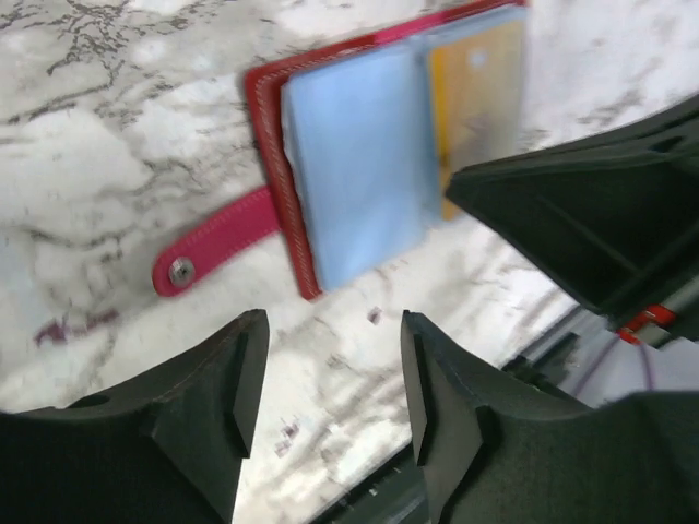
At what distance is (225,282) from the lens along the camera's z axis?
6.87 inches

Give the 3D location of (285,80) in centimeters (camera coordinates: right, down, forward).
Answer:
(-2.4, -6.6, 15.1)

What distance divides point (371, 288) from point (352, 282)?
16mm

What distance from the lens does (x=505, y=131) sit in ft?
0.72

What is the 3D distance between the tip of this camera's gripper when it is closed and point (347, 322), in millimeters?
84

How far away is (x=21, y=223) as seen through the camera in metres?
0.12

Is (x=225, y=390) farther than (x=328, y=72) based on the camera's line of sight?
No

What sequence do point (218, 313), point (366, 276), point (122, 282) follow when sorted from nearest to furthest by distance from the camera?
1. point (122, 282)
2. point (218, 313)
3. point (366, 276)

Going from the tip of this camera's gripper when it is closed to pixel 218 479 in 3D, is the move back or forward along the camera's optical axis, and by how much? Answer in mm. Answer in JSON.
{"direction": "back", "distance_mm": 49}

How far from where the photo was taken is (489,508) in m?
0.07

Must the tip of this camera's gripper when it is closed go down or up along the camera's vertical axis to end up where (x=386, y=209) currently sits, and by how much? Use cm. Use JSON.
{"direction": "up", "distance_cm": 4.6}

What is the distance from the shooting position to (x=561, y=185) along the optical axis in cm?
16.4

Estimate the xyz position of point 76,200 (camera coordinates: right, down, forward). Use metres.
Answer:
(-0.085, -0.021, 0.130)

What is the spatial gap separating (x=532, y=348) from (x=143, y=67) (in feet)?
1.35

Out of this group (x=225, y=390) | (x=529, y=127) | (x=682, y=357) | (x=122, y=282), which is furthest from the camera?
(x=682, y=357)

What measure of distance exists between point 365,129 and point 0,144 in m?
0.12

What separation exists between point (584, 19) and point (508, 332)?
238mm

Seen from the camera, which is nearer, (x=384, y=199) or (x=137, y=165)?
(x=137, y=165)

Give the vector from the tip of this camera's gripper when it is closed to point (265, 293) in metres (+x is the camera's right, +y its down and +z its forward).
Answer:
(-0.032, -0.007, 0.041)

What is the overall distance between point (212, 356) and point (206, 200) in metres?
0.07

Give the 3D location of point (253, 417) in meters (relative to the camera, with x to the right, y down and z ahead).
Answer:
(-0.031, 0.047, 0.135)

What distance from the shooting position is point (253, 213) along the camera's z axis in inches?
6.60

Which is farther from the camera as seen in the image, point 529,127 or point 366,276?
point 529,127

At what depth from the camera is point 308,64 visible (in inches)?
6.09

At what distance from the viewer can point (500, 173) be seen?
0.570ft

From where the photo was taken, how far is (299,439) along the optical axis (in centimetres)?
24.7

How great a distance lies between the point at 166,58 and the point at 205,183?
42 mm
